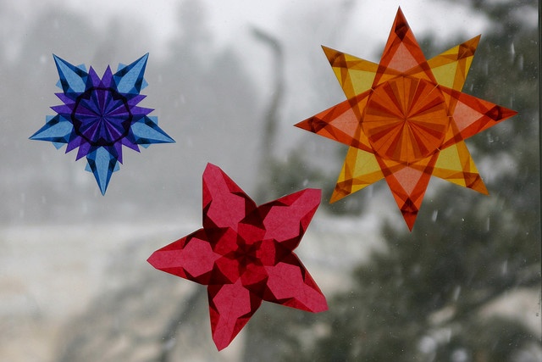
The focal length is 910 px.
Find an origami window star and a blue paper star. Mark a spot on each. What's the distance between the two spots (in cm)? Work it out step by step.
Origami window star: at (406, 119), depth ~ 83.0 cm
Blue paper star: at (101, 116), depth ~ 80.7 cm
Offset in the image plane ~ 27.2 cm
Depth offset = 83.0 - 80.7 = 2.3 cm
Straight-line distance = sqrt(offset in the image plane**2 + depth offset**2) = sqrt(27.2**2 + 2.3**2) = 27.3 cm
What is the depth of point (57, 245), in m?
0.79
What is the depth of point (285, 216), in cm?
81.1
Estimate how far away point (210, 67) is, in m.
0.81
